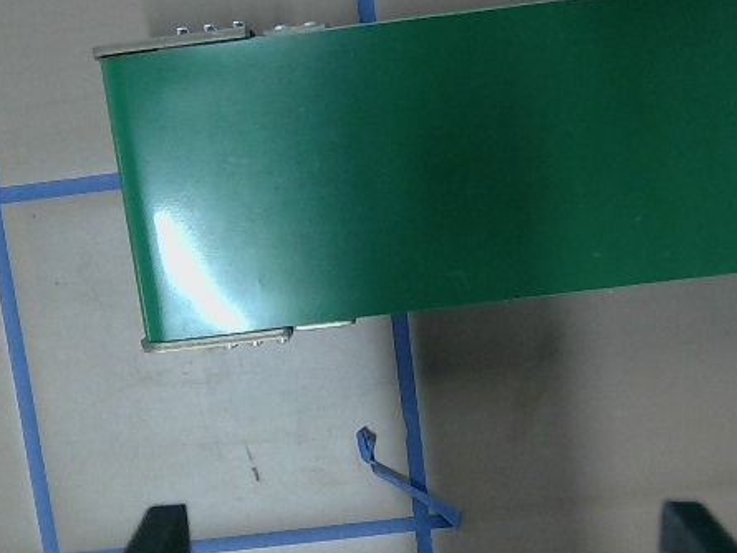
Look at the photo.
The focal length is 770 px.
The camera's distance to the spot at x=734, y=535 comes out to 499 mm.
The distance between the lens and the spot at x=358, y=451 is 490 mm.
The distance between the lens and the spot at x=716, y=197 is 389 mm.
The depth at the spot at x=429, y=148 is 387 mm.
Going straight from the spot at x=734, y=535 to the spot at x=358, y=451 covers 247 mm.
The spot at x=88, y=184 sits 462 mm from the camera.
The spot at x=724, y=340 lies at roughly 476 mm from the camera.
